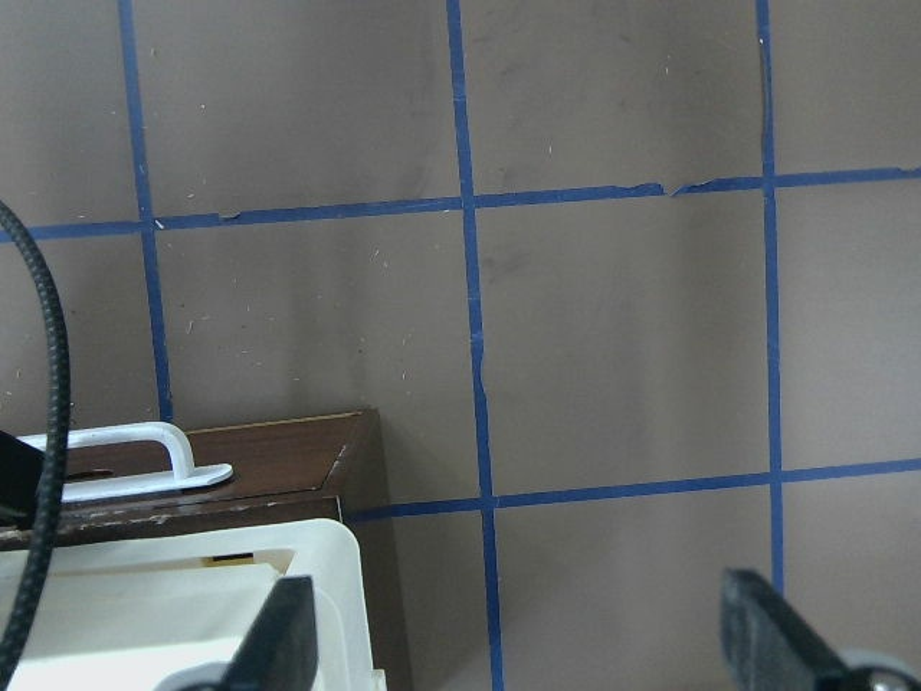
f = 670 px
How far do I shift left or right to line up with the long white bar handle? A rough figure will do. Answer: 17 centimeters left.
Would the long white bar handle remain out ahead of the end effector after it moves 9 centimeters forward? Answer: Yes.
